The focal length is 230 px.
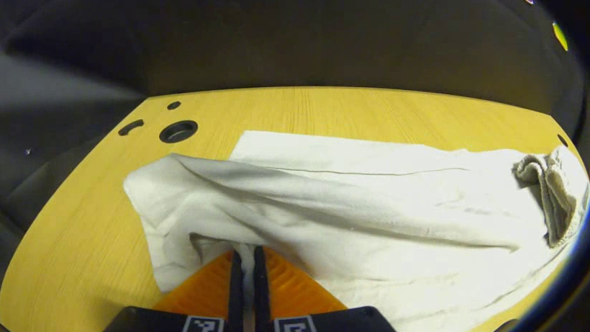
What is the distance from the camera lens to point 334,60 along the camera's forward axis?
29.7cm

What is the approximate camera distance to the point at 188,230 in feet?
0.46

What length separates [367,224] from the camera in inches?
5.93

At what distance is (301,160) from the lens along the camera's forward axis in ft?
0.70

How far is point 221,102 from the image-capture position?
0.33 metres

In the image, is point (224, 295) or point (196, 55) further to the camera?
point (196, 55)

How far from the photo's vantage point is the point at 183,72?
1.010ft

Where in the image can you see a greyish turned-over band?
[547,196]

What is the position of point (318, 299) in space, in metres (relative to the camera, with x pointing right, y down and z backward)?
(0.013, 0.066, -0.085)

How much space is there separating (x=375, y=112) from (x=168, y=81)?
335 mm

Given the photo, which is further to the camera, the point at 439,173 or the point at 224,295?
the point at 439,173

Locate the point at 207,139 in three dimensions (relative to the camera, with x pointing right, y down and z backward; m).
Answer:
(-0.101, -0.035, -0.252)

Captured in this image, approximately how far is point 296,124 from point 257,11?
0.17 m

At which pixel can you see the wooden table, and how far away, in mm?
[79,253], 119 mm

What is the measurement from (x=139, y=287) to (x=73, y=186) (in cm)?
19.0

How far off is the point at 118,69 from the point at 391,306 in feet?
1.57

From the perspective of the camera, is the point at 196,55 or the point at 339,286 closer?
the point at 339,286

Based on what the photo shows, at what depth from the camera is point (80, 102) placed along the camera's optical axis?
27.6cm

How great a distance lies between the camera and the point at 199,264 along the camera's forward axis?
0.420ft
